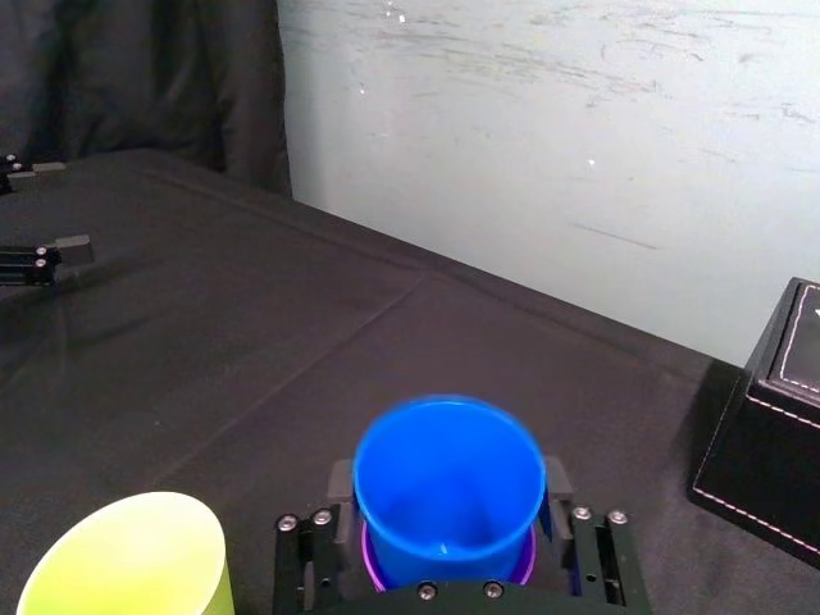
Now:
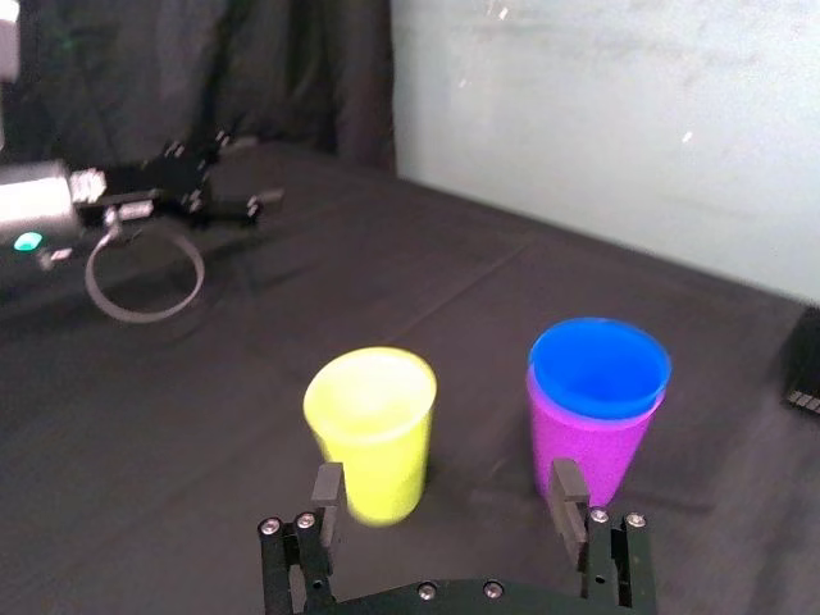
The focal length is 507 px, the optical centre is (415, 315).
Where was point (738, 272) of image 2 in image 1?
[644, 302]
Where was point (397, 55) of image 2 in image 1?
[292, 57]
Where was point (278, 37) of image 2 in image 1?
[142, 29]
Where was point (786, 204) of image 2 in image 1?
[688, 236]
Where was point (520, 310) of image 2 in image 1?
[400, 374]
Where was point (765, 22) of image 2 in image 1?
[664, 48]
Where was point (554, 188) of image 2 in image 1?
[460, 209]
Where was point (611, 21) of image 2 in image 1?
[513, 35]
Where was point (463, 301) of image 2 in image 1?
[333, 363]
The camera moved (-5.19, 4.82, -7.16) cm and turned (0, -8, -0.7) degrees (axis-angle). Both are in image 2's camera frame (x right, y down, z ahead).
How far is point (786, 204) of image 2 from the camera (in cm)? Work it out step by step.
Match in image 1: (688, 236)
Lens distortion: small
Without the rotation = (688, 236) rotated by (0, 8, 0.7) degrees = (789, 233)
Shift in y = 233 - 204 = 29 px
Pixels from centre = 233 - 315 = -82 px
Depth = (focal length × move down - pixels from centre × move ahead) / shift = (507 × 4.82 - (-82) × (-7.16)) / 29 = (2443.74 - 587.12) / 29 = 1856.62 / 29 = 64.0 cm
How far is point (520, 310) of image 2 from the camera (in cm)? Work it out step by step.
Match in image 1: (400, 374)
Lens distortion: small
Without the rotation = (400, 374) rotated by (0, 8, 0.7) degrees = (470, 375)
Shift in y = 375 - 310 = 65 px
Pixels from centre = 375 - 315 = 60 px
Depth = (focal length × move down - pixels from centre × move ahead) / shift = (507 × 4.82 - 60 × (-7.16)) / 65 = (2443.74 - (-429.6)) / 65 = 2873.34 / 65 = 44.2 cm
